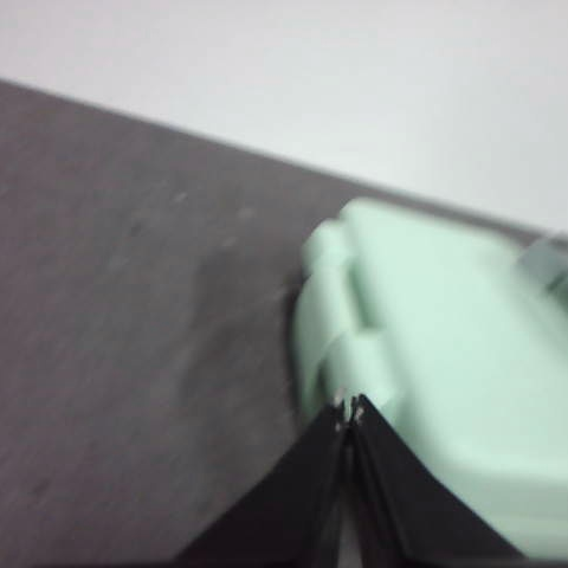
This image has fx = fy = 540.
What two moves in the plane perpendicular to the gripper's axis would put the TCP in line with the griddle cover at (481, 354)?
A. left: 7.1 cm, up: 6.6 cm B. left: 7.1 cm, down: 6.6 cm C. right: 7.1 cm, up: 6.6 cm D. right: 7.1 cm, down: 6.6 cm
D
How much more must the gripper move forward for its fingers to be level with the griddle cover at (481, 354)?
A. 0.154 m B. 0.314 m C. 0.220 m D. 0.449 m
A
